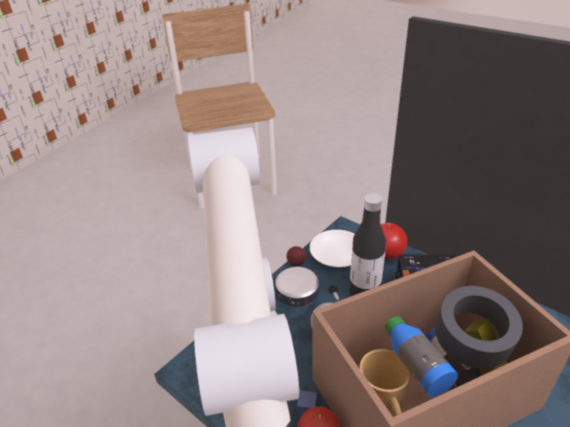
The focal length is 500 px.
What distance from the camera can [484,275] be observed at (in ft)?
2.67

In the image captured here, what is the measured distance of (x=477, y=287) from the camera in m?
0.76

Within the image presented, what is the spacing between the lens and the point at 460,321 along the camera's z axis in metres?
0.91

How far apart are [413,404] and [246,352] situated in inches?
16.17

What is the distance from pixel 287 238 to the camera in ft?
7.52

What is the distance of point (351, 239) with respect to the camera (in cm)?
110.6

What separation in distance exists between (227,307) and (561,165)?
847 mm

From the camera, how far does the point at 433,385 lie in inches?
26.40

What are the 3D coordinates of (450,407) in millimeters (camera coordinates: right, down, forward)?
(210, 247, 638)

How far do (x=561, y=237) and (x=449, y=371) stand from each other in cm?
64.2

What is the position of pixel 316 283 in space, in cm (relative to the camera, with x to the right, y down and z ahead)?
(6.2, 13.7, 97.3)

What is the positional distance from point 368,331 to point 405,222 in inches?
25.93

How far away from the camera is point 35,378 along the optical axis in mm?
1723

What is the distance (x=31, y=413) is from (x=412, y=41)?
1.62 meters

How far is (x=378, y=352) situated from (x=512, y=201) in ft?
2.04

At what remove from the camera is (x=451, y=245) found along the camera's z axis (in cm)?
135.6

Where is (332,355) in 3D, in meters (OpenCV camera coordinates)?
(0.068, 0.203, 0.712)

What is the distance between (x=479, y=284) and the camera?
832 mm
